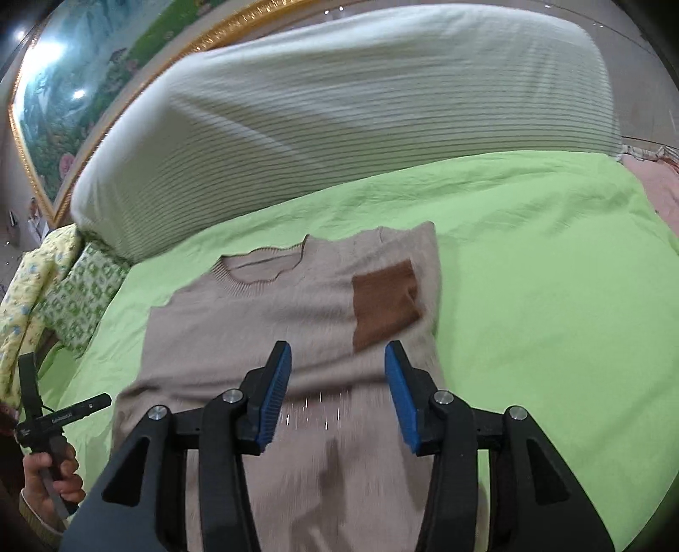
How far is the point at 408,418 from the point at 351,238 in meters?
0.271

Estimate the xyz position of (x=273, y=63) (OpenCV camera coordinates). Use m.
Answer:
(-0.097, -0.330, 0.284)

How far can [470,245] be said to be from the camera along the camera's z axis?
10.10 inches

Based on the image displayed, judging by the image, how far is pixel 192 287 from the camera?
0.395 metres

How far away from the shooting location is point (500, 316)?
7.47 inches

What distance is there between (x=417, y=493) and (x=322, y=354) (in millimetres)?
139

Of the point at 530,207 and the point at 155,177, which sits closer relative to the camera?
the point at 530,207

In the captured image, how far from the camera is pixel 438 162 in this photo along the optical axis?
0.356 meters

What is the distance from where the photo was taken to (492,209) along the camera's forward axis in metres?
0.275

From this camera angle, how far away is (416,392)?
0.082 metres

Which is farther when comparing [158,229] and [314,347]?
[158,229]

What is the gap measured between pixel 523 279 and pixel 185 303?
45.8 cm

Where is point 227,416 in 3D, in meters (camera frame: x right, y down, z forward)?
(-0.033, 0.041, 0.066)

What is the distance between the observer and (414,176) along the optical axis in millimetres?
355

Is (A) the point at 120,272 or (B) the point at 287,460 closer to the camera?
(B) the point at 287,460

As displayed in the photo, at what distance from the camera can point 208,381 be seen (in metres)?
0.255

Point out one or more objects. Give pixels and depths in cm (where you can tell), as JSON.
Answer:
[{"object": "gold-framed painting", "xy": [63, 76]}, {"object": "large striped bolster", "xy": [360, 111], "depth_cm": 33.2}, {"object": "brown chest pocket", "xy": [384, 304], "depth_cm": 22.6}]

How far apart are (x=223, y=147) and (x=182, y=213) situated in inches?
6.87
